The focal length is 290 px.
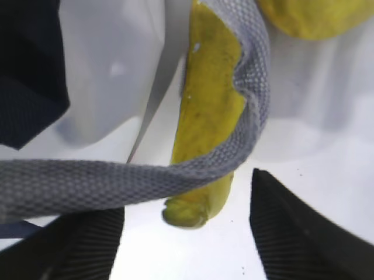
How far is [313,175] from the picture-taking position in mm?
176

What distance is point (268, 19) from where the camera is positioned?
18.7 cm

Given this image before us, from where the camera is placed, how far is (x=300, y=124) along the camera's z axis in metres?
0.180

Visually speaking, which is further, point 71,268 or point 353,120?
point 353,120

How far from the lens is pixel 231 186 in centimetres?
19.2

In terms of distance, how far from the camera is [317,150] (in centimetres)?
17.6

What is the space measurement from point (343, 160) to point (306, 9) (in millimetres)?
90

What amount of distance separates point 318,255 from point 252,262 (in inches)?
5.33

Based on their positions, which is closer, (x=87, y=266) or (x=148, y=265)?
(x=87, y=266)

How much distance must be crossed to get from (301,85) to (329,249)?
132mm

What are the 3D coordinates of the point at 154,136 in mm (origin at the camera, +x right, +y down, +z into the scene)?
(-25, 5, 212)

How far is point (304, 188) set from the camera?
178 mm

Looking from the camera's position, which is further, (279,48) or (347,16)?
(279,48)

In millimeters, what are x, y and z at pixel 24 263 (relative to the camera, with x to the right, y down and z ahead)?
(-35, 28, 61)

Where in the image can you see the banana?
[206,116]

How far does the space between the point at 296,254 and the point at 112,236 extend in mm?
63

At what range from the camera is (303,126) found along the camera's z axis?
0.588 ft

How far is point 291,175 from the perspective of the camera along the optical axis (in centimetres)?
18.1
